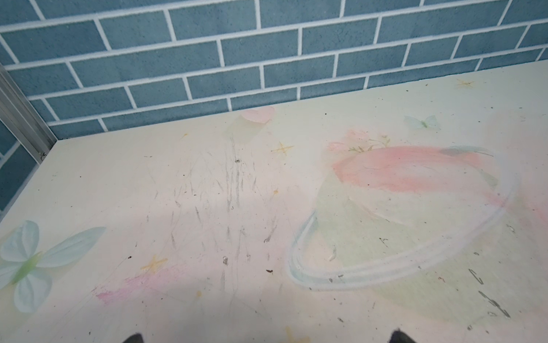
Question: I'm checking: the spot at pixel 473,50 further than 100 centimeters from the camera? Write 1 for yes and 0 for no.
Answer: 0

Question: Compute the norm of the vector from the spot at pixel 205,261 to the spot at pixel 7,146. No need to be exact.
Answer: 38 centimeters

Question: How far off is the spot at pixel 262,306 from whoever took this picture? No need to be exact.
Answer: 18 centimeters

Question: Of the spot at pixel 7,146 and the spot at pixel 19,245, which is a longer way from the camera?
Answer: The spot at pixel 7,146

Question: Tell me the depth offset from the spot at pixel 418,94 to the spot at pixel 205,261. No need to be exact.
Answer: -20 centimeters

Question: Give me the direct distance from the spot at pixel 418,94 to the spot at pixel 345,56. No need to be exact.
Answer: 13 centimeters

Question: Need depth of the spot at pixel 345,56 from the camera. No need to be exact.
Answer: 44 centimeters

